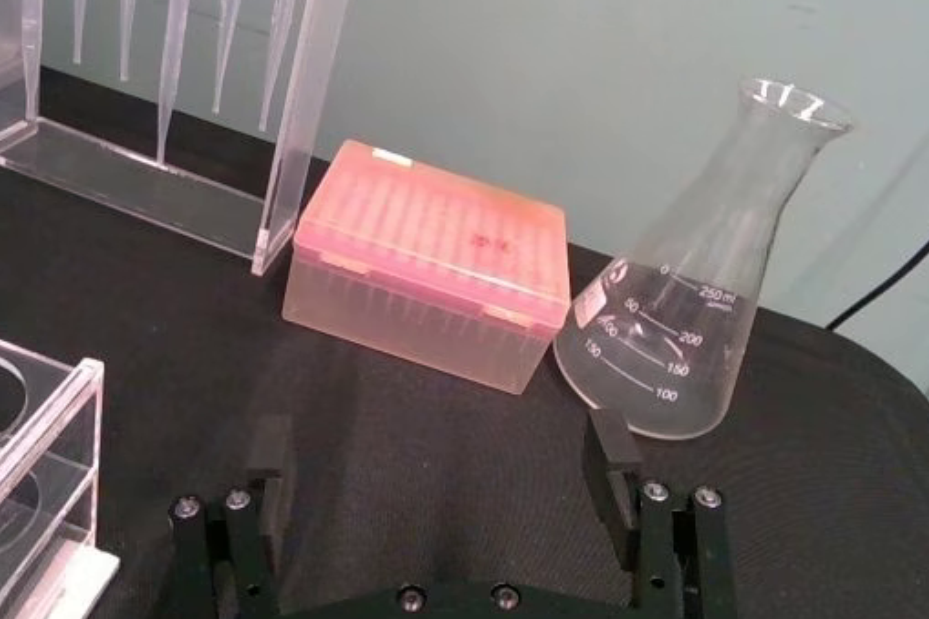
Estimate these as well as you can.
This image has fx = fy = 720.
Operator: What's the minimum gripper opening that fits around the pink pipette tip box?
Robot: 113mm.
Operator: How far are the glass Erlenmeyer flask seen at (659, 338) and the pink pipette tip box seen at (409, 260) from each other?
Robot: 108mm.
